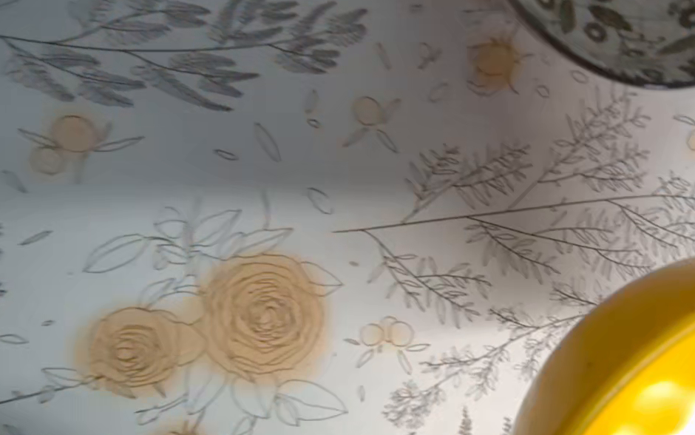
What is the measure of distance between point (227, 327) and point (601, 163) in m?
0.151

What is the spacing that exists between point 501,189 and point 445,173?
0.88 inches

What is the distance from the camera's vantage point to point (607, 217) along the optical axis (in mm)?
183

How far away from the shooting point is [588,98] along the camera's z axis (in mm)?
179

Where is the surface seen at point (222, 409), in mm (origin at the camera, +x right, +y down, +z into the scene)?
(-41, 65, 198)

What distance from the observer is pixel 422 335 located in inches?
7.54

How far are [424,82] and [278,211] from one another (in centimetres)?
6.7

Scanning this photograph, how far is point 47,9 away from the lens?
0.617 feet

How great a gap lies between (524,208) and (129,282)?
0.139m

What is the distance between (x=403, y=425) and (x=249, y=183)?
0.102m

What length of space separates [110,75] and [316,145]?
64 millimetres

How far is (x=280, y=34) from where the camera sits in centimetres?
18.4

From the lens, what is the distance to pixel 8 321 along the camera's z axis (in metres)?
0.198

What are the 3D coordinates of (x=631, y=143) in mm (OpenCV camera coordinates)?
(113, -29, 179)

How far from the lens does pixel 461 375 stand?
7.56 inches

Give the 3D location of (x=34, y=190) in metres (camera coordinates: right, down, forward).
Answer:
(-0.092, -0.007, 0.194)

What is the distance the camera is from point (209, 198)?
0.627 ft

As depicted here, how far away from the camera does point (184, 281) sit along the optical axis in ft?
0.637
